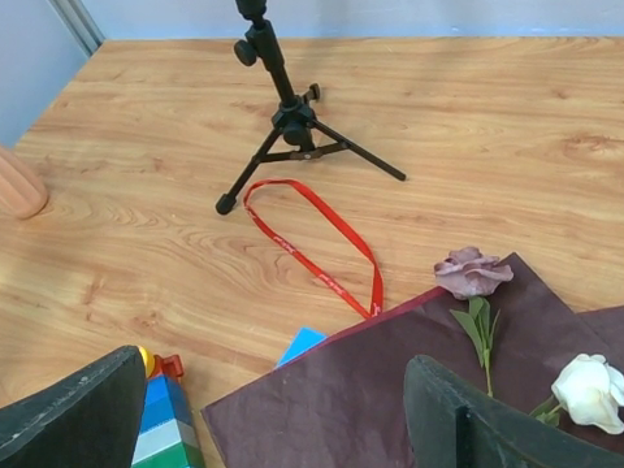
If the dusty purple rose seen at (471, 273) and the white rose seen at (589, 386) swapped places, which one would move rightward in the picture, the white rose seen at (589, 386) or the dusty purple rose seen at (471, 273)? the dusty purple rose
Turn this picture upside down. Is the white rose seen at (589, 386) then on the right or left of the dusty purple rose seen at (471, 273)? left
